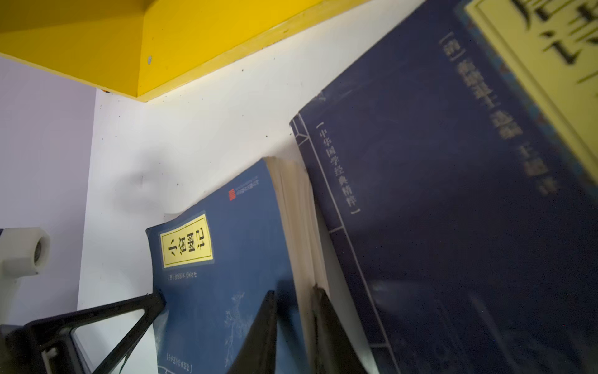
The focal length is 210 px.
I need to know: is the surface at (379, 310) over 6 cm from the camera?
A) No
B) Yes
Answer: B
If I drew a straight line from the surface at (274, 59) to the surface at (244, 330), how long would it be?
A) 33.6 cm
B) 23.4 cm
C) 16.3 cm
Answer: C
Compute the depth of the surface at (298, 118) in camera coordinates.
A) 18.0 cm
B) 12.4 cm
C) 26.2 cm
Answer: B
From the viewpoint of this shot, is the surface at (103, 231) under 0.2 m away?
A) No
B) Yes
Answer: A
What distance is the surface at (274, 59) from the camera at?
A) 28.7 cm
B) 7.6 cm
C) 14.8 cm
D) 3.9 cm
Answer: C
